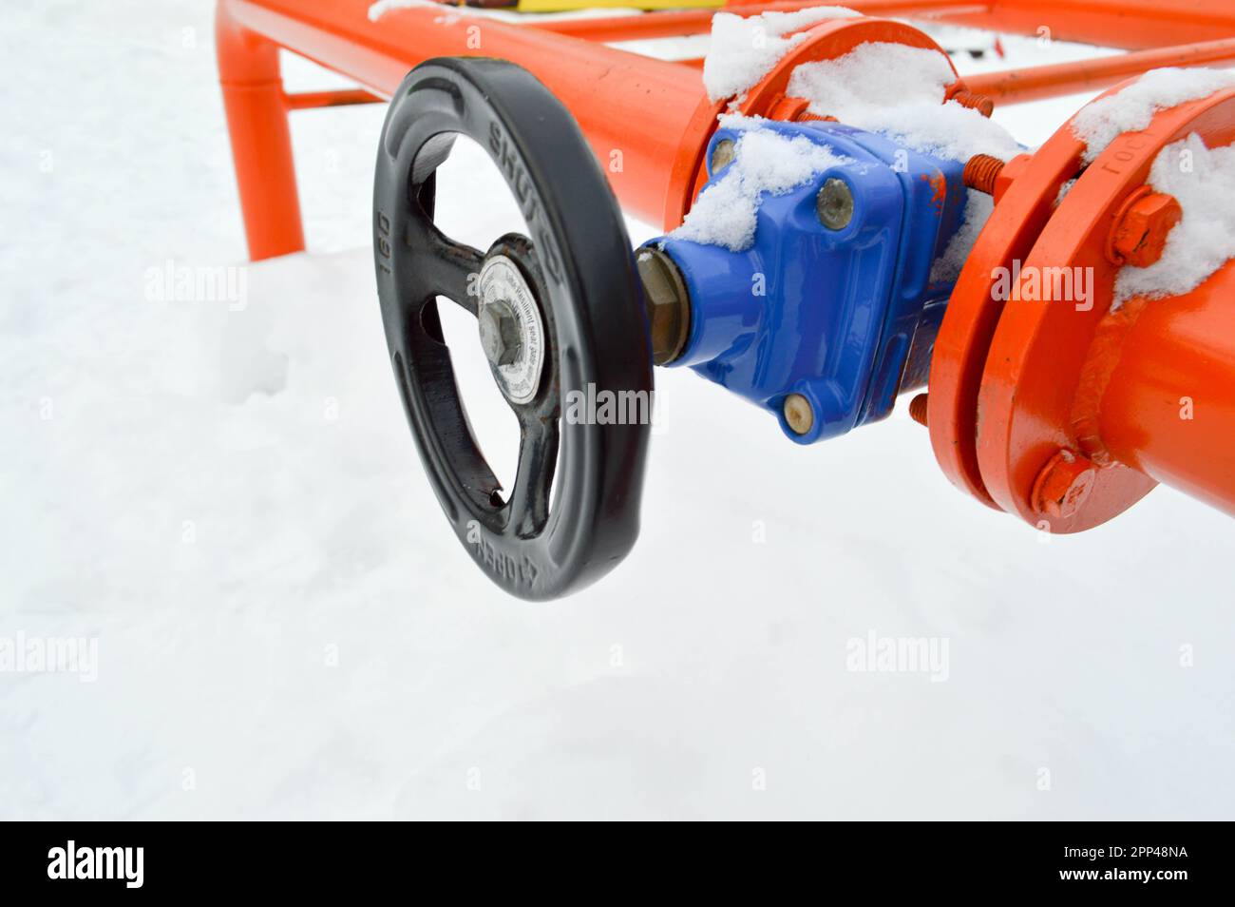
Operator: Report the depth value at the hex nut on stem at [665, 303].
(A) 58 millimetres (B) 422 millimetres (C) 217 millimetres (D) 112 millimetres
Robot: B
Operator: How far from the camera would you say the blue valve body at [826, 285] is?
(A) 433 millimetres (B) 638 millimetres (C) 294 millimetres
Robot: A
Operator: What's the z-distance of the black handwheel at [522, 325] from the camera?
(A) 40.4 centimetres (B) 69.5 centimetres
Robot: A
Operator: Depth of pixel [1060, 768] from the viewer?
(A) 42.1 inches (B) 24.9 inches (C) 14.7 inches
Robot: B
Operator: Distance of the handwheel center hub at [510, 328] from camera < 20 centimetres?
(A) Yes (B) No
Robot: B
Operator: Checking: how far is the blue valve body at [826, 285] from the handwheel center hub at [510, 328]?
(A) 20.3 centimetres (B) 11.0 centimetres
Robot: B
